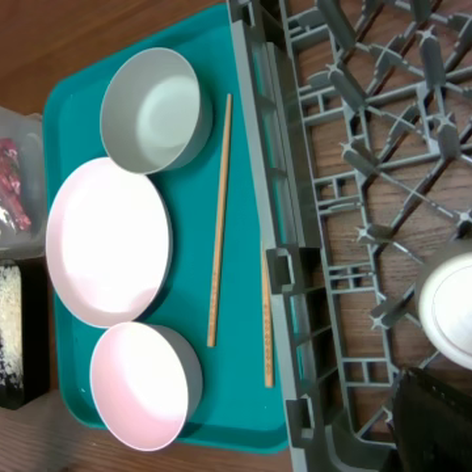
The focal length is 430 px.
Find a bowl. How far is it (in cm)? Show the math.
Location: (157, 104)
Endpoints: (156, 49), (156, 171)
Span in pixels = 171 - 49 = 122 px
Physical span ~ 11.6 cm
Depth = focal length * physical span / span in pixels = 430 * 11.6 / 122 = 40.9 cm
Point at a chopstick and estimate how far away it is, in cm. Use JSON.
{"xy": [227, 125], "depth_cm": 40.2}
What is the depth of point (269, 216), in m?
0.276
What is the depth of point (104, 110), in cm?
43.0
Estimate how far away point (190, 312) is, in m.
0.423
